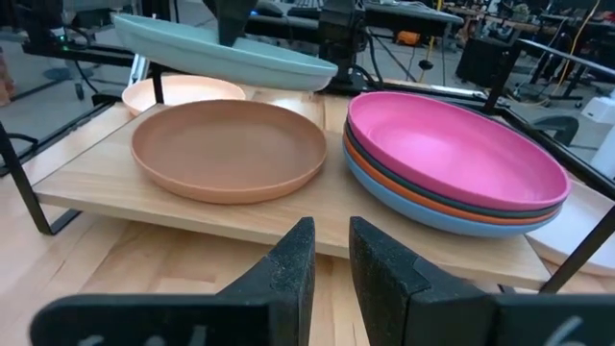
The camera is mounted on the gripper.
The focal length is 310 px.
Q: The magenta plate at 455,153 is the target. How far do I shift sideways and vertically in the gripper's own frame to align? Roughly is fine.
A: right: 15 cm and down: 4 cm
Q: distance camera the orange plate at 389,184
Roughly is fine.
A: 23 cm
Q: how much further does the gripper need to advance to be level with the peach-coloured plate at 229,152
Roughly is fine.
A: 21 cm
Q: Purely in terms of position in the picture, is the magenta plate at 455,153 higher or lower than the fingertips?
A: higher
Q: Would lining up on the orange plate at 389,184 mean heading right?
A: yep
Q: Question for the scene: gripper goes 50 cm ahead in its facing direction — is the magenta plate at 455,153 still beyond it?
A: nope
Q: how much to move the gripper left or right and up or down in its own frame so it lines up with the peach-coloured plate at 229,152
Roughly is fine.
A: left: 9 cm and down: 4 cm
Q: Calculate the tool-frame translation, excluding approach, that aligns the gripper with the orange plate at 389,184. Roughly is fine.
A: right: 5 cm and down: 3 cm
